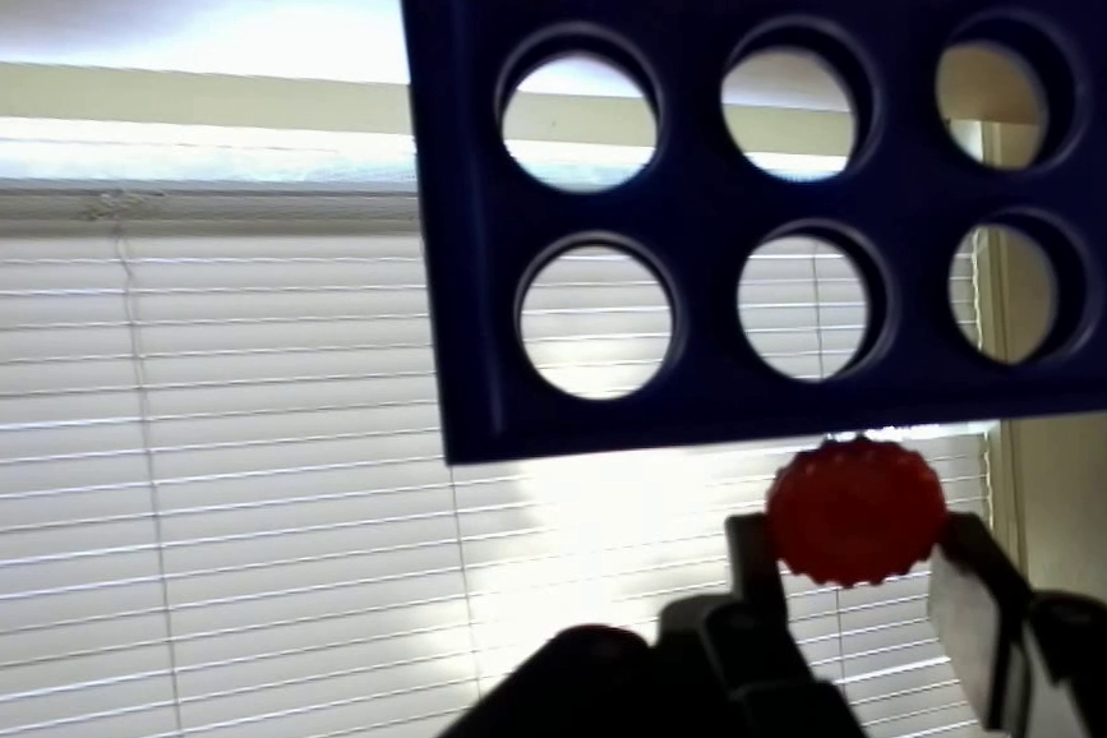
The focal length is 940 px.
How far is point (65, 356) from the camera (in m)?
0.616
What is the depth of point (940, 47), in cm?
15.4
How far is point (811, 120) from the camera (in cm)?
81.3
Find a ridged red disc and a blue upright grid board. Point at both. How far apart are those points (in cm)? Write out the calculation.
Ridged red disc: pixel (856, 512), depth: about 15.5 cm
Blue upright grid board: pixel (683, 433), depth: about 15.4 cm
Offset in the image plane: about 3.1 cm
Depth offset = 15.5 - 15.4 = 0.1 cm
Distance = sqrt(offset in the image plane^2 + depth offset^2) = sqrt(3.1^2 + 0.1^2) = 3.1 cm
